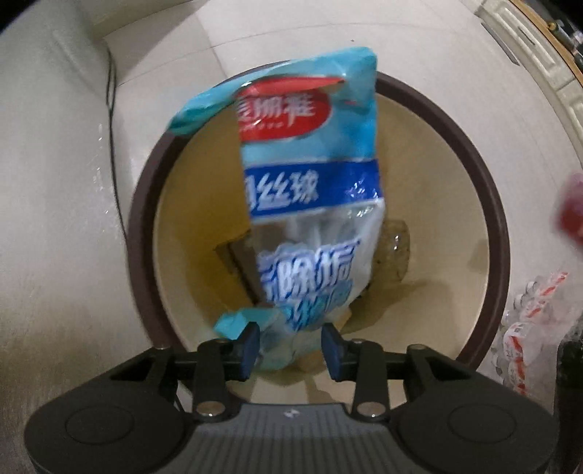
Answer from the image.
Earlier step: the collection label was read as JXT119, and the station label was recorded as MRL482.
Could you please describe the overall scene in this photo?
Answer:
A round, cream-coloured container with a dark brown rim sits on a pale tiled floor, holding a crumpled blue, white and red plastic wrapper and some brownish items beneath it. Two black gripper fingers reach in from the bottom edge of the photo. Part of a shiny, clear plastic item with red markings is visible at the right, and a blurred grey surface fills the left side.
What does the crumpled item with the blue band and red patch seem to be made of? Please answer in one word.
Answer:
Plastic
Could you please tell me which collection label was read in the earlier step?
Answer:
The collection label was read as JXT119.
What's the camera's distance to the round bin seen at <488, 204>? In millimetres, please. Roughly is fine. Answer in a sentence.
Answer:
It's roughly 161 millimeters from the lens.
